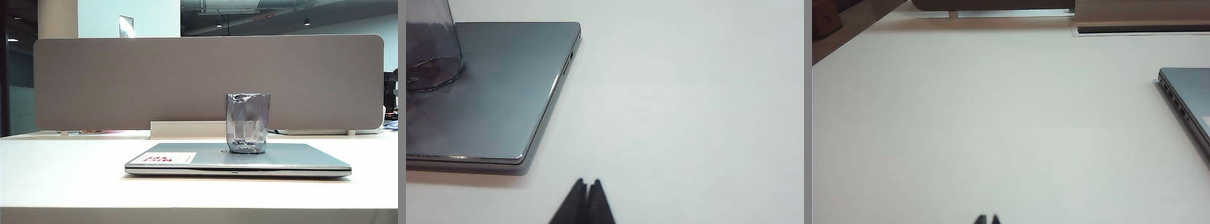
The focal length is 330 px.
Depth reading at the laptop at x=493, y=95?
approximately 31.9 cm

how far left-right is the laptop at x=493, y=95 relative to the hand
11.7 cm left

